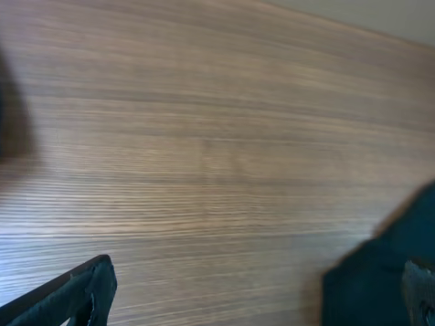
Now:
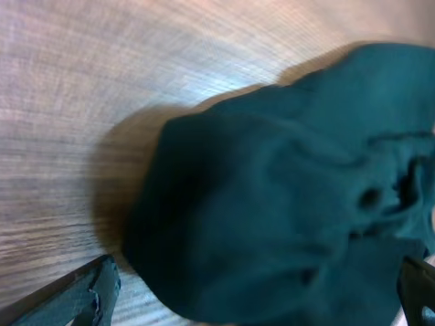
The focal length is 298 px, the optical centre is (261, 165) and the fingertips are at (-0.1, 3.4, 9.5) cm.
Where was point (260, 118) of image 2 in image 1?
[362, 260]
